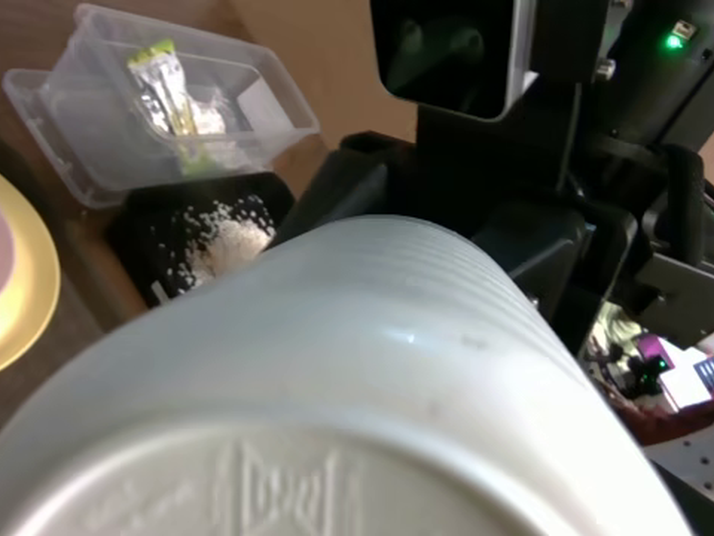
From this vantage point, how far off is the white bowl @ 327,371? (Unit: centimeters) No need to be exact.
5 cm
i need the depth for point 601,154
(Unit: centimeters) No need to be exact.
19 cm
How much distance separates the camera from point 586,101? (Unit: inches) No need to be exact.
7 in
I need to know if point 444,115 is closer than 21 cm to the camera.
yes
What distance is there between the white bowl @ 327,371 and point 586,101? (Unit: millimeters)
175 mm
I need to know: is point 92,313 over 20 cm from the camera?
yes
